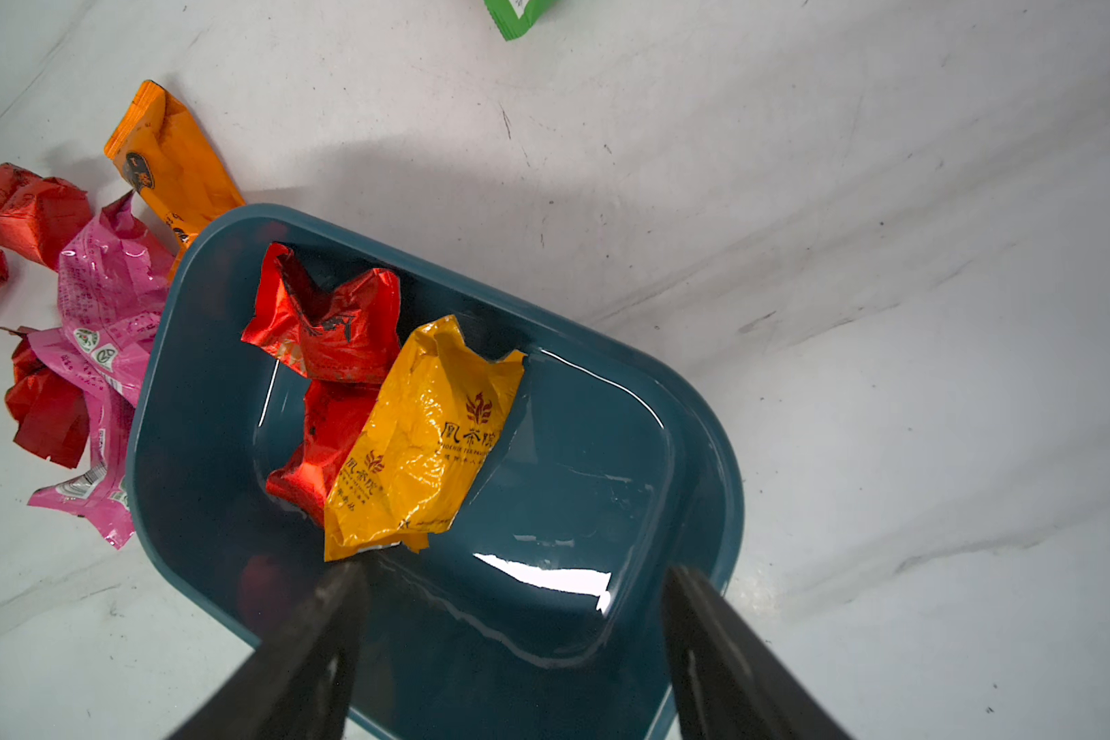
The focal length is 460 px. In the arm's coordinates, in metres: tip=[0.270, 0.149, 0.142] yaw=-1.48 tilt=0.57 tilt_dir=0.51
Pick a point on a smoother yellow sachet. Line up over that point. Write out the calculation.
Smoother yellow sachet: pixel (433, 428)
Spot straight below the gripper: (585, 462)
Offset right in the image ≈ -0.053 m
Offset up in the image ≈ 0.019 m
Image right, in the arm's axes = (cos(yaw), sin(yaw)) = (cos(-1.48), sin(-1.48)) = (0.091, -0.996)
Image up, in the arm's axes = (-sin(yaw), cos(yaw)) = (0.996, 0.091)
Move = offset right * image right + offset up * image up = -0.053 * (0.091, -0.996) + 0.019 * (0.996, 0.091) = (0.014, 0.055) m
Goal = tip + move = (0.270, 0.149) + (0.014, 0.055) = (0.284, 0.204) m
Distance to move = sqrt(0.014^2 + 0.055^2) = 0.057 m
Lined up to begin with (within 0.02 m)? 0.057 >= 0.02, so no
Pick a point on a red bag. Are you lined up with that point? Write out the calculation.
Red bag: pixel (337, 406)
Spot straight below the gripper: (585, 462)
Offset right in the image ≈ -0.116 m
Offset up in the image ≈ 0.022 m
Image right, in the arm's axes = (cos(yaw), sin(yaw)) = (cos(-1.48), sin(-1.48)) = (0.091, -0.996)
Image up, in the arm's axes = (-sin(yaw), cos(yaw)) = (0.996, 0.091)
Move = offset right * image right + offset up * image up = -0.116 * (0.091, -0.996) + 0.022 * (0.996, 0.091) = (0.011, 0.118) m
Goal = tip + move = (0.270, 0.149) + (0.011, 0.118) = (0.281, 0.267) m
Distance to move = sqrt(0.011^2 + 0.118^2) = 0.119 m
Lined up (within 0.02 m)? 0.119 >= 0.02, so no
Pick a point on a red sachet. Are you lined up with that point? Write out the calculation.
Red sachet: pixel (37, 210)
Spot straight below the gripper: (585, 462)
Offset right in the image ≈ -0.312 m
Offset up in the image ≈ 0.120 m
Image right, in the arm's axes = (cos(yaw), sin(yaw)) = (cos(-1.48), sin(-1.48)) = (0.091, -0.996)
Image up, in the arm's axes = (-sin(yaw), cos(yaw)) = (0.996, 0.091)
Move = offset right * image right + offset up * image up = -0.312 * (0.091, -0.996) + 0.120 * (0.996, 0.091) = (0.091, 0.322) m
Goal = tip + move = (0.270, 0.149) + (0.091, 0.322) = (0.361, 0.471) m
Distance to move = sqrt(0.091^2 + 0.322^2) = 0.335 m
Lined up (within 0.02 m)? 0.335 >= 0.02, so no
